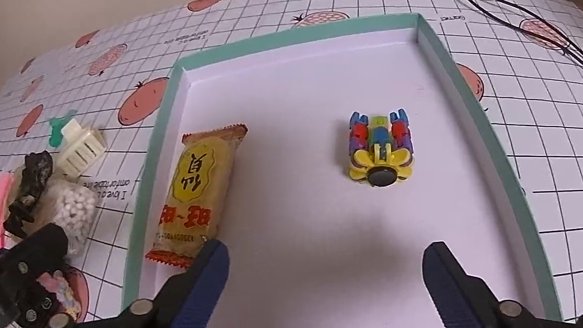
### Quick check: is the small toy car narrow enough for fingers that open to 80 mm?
Yep.

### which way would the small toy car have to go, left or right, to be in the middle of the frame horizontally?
Left.

